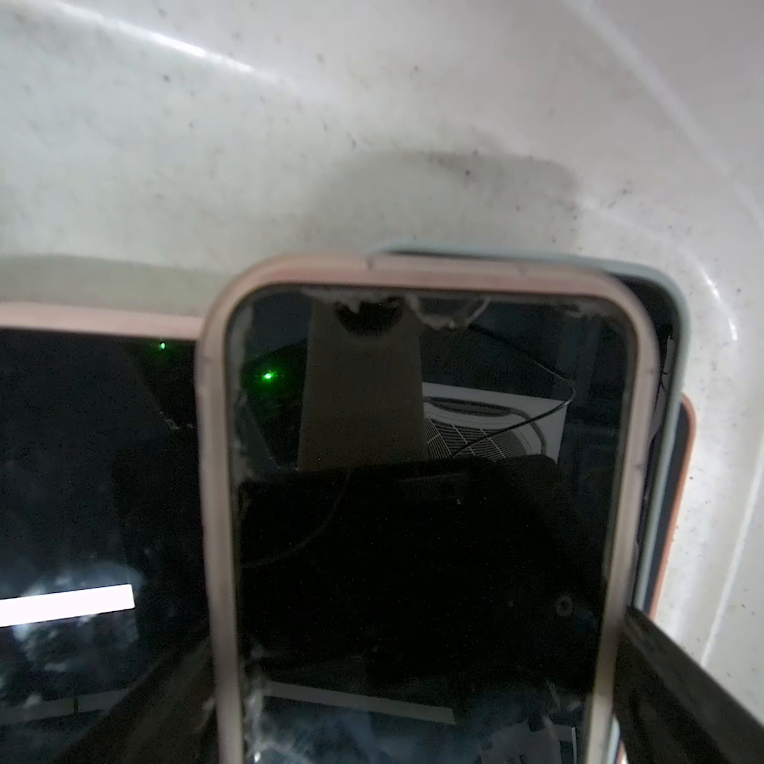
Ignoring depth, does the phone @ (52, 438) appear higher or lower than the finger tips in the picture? higher
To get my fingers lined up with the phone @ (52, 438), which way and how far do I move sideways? left by 7.0 centimetres
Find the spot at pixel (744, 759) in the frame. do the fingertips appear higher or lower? higher
